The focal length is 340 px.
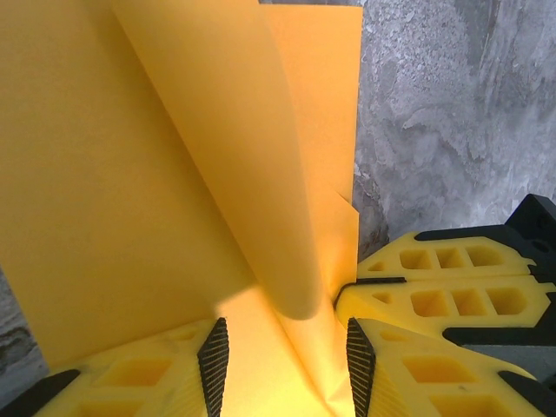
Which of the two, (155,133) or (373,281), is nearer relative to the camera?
(155,133)

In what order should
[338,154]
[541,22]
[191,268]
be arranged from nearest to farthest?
[191,268] → [338,154] → [541,22]

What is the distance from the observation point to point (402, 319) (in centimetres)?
10.7

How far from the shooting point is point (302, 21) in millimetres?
85

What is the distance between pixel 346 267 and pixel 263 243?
44mm

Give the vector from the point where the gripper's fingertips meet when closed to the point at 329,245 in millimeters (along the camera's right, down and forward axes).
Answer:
(15, -23, 23)

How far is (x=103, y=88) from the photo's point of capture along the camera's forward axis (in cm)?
6.0

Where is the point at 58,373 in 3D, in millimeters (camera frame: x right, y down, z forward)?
(-41, 30, 62)

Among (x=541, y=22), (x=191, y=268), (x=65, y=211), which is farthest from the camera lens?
(x=541, y=22)

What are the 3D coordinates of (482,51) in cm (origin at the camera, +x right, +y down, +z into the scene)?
(10.5, -8.2, 17.6)

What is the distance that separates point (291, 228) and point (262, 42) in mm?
45

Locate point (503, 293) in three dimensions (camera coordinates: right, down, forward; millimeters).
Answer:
(73, 28, 111)

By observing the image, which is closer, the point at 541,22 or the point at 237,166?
the point at 237,166

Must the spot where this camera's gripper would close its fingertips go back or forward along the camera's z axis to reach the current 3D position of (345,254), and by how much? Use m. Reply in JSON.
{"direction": "forward", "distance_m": 0.027}

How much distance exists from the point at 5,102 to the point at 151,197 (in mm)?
29

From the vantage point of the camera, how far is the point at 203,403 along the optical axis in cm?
7.0

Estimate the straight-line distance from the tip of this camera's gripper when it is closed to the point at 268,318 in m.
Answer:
0.014

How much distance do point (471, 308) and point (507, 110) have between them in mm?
185

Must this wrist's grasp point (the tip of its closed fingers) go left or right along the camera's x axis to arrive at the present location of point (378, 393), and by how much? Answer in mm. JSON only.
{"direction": "right", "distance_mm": 17}

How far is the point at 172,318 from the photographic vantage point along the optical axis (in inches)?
3.26

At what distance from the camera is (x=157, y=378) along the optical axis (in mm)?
70

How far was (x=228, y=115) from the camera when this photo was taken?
0.230ft

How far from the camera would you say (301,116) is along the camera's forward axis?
3.63 inches

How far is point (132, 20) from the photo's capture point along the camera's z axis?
0.058m

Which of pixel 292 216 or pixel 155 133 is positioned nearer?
pixel 155 133

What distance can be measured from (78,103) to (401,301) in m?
0.105

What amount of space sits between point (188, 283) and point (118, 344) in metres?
0.020
